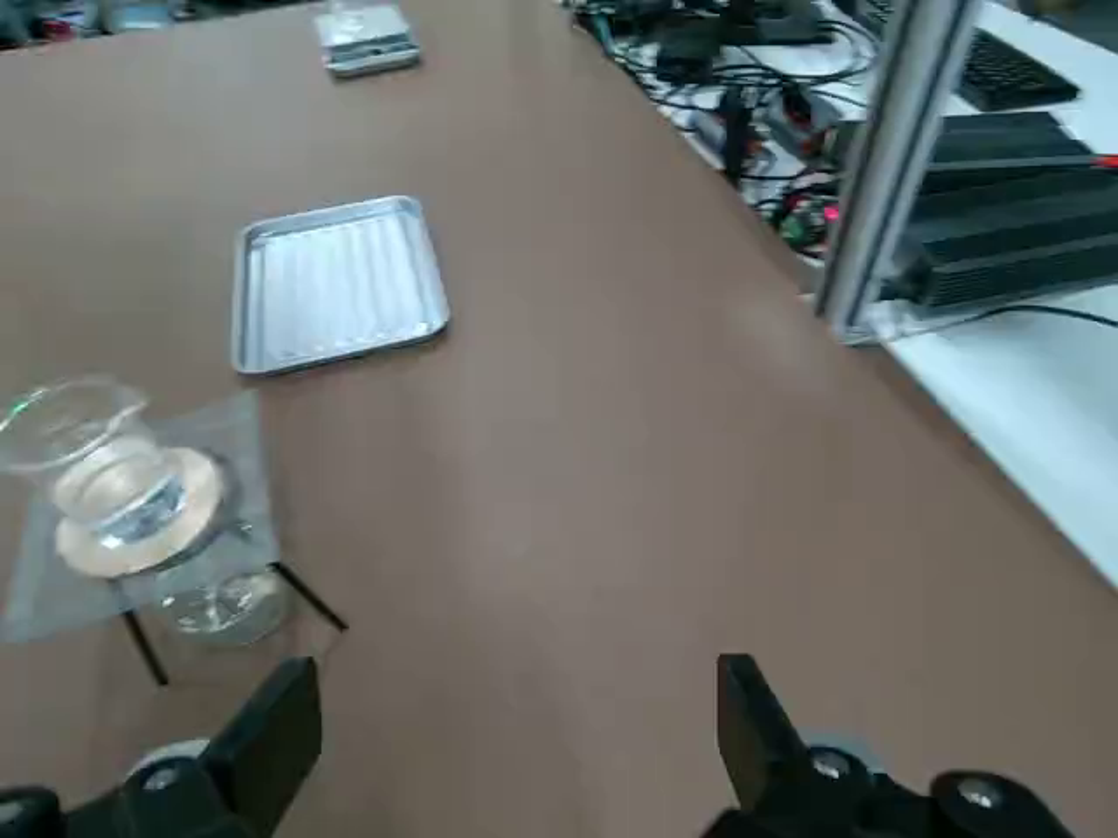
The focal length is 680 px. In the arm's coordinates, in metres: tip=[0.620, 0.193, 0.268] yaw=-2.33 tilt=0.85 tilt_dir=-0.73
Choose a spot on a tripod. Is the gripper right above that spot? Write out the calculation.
Tripod: pixel (145, 646)
Where the gripper would land: below the image
Gap right in the image: about -0.256 m
Gap up in the image: about 0.109 m
Image right, in the arm's axes = (cos(yaw), sin(yaw)) = (cos(-2.33), sin(-2.33)) = (-0.688, -0.725)
Image up, in the arm's axes = (-sin(yaw), cos(yaw)) = (0.725, -0.688)
Move = gap right * image right + gap up * image up = -0.256 * (-0.688, -0.725) + 0.109 * (0.725, -0.688) = (0.255, 0.111) m
New position = tip + move = (0.620, 0.193) + (0.255, 0.111) = (0.875, 0.304) m
Length of the move = sqrt(0.255^2 + 0.111^2) = 0.278 m
Lined up (within 0.02 m)? 0.278 >= 0.02, so no
